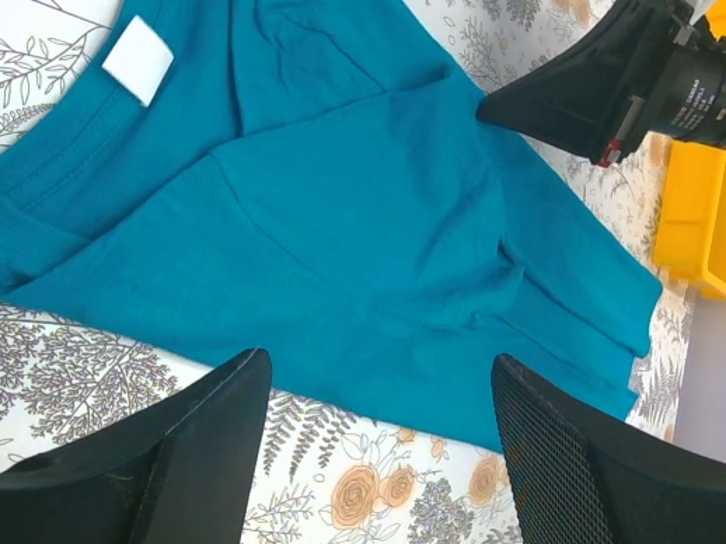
Input: Estimate how far the spot at pixel <42, 272> lies from the spot at pixel <474, 30> in the physical scene.
Output: About 31.1 centimetres.
Input: What is the depth value of the spot at pixel <376, 328>?
Output: About 33.2 centimetres.
Input: Which of the spot at pixel <67, 166> and the spot at pixel <400, 525> is at the greater distance from the camera?
Output: The spot at pixel <400, 525>.
Input: distance camera the spot at pixel <474, 30>
Output: About 38.1 centimetres.
